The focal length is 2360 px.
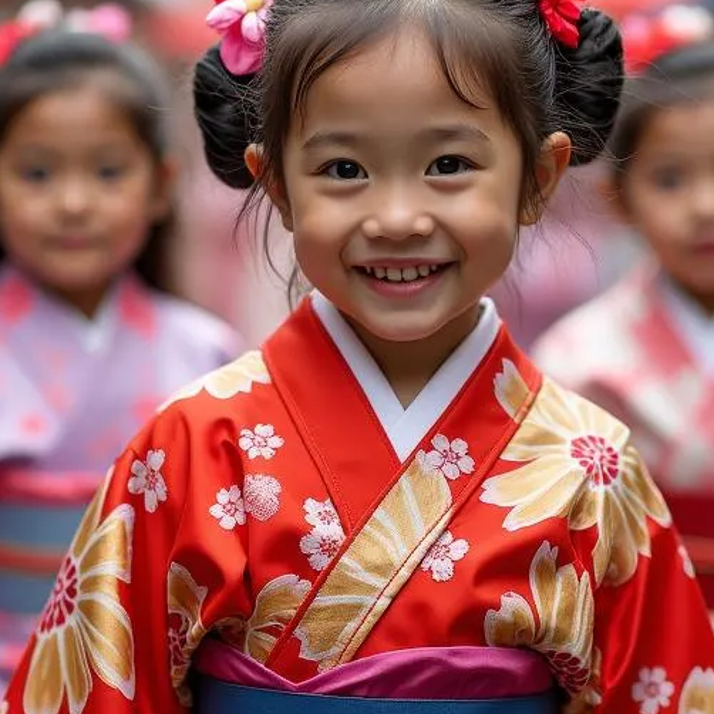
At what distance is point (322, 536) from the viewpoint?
2476 millimetres

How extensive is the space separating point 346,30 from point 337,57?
0.11ft

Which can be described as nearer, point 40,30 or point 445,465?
point 445,465

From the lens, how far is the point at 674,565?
8.71ft

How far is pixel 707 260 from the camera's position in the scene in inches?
145

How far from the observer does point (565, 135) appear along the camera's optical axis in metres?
2.65

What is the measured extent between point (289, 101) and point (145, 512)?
466 mm

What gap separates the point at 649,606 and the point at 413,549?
0.32 meters

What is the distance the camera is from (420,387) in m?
2.62

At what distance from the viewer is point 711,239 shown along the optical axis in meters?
3.65

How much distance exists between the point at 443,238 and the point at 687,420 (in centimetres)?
124

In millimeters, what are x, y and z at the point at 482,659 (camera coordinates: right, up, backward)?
(132, -316, -2464)

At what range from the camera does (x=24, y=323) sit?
3.64 metres

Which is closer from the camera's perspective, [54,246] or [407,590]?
[407,590]

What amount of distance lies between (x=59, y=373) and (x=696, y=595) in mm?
1272

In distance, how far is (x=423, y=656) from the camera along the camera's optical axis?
96.1 inches

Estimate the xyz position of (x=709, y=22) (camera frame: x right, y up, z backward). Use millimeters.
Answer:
(613, 583, -4115)

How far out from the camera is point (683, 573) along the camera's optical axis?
266 cm

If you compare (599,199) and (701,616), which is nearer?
(701,616)

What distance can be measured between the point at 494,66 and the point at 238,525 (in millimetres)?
555

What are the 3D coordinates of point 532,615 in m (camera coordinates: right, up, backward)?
(0.18, -0.27, -2.47)
